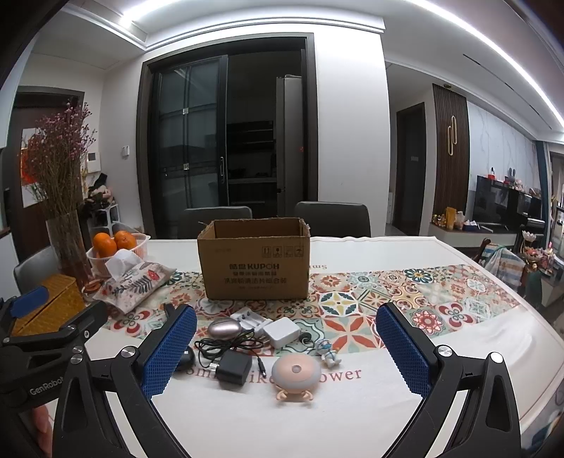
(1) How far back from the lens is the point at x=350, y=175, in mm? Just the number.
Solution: 1553
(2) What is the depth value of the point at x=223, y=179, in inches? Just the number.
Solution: 65.2
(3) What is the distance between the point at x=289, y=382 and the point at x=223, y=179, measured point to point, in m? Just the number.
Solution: 1.652
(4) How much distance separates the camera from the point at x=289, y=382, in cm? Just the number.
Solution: 24.6
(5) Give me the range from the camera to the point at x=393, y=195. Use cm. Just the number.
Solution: 356.1
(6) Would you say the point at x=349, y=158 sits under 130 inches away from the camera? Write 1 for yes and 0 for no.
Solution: 1
